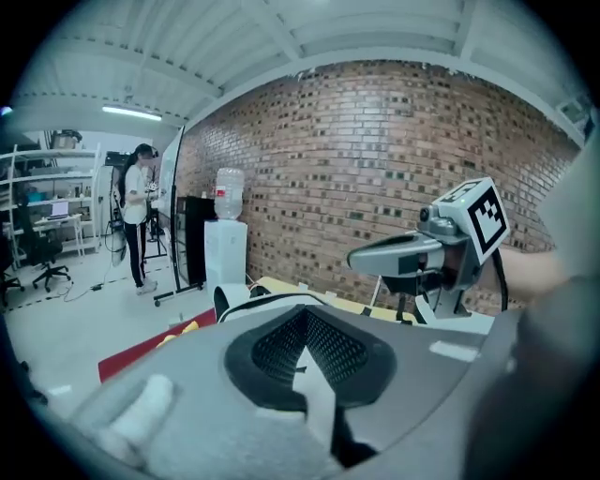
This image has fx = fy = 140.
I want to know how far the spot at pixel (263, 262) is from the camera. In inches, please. That's 52.3 inches.
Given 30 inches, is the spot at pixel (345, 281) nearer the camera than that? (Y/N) N
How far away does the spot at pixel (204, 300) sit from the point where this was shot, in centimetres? About 125.6 centimetres.
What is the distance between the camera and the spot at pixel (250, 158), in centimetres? 125.6 centimetres.
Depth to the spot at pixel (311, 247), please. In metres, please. Close to 1.090 metres.
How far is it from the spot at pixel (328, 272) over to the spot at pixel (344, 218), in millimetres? Roughly 419 millimetres.
